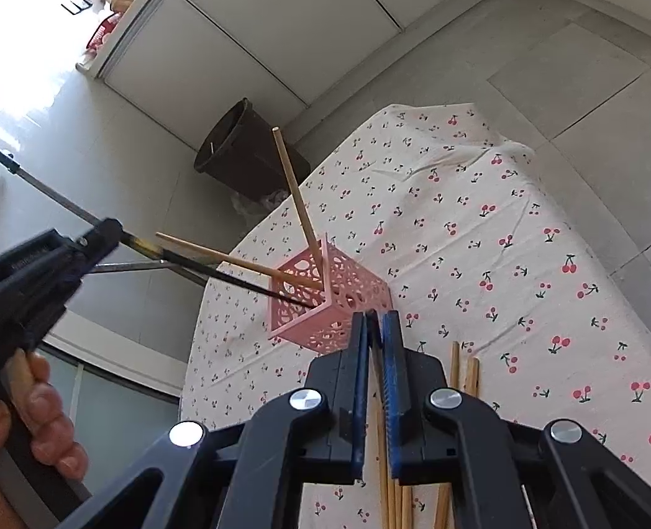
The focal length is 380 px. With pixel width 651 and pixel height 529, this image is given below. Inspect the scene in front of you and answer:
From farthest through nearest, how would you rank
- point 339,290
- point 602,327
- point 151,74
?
point 151,74 > point 339,290 > point 602,327

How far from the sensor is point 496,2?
35.92 inches

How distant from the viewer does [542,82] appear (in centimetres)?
67.1

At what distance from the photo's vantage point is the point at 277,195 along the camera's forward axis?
1075mm

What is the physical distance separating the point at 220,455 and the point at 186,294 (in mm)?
936

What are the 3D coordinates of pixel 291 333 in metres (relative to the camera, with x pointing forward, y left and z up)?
(0.325, 0.030, -0.059)

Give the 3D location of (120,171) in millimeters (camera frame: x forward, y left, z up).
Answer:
(957, 592, 247)

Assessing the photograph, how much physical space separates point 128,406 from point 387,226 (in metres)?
0.53

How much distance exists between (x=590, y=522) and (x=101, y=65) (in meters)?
1.39

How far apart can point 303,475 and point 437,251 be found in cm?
32.8

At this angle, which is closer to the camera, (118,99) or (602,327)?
(602,327)

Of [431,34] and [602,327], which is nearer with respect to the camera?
[602,327]

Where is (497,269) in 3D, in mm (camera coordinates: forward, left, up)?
(310, -149, -6)

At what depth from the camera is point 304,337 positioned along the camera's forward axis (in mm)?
337

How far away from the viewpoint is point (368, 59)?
1.11m

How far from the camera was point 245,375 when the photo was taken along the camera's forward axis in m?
0.50

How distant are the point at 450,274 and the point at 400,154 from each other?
0.639 ft

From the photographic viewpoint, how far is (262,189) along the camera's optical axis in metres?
1.11

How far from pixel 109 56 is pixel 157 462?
4.357 ft

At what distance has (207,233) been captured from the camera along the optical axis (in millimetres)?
1128

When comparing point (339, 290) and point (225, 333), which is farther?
point (225, 333)

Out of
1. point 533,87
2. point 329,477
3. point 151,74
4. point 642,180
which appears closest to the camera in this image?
point 329,477

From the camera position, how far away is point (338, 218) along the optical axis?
498mm
